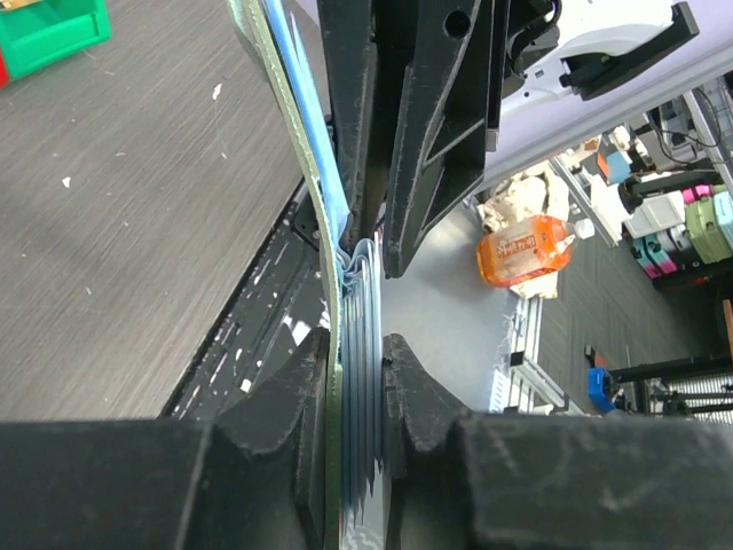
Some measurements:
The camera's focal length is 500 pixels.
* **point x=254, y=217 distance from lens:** 60 centimeters
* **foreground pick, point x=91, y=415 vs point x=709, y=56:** point x=91, y=415
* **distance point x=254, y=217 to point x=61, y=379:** 28 centimeters
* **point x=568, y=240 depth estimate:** 85 centimeters
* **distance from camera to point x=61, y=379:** 40 centimeters
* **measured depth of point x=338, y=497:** 10 centimeters
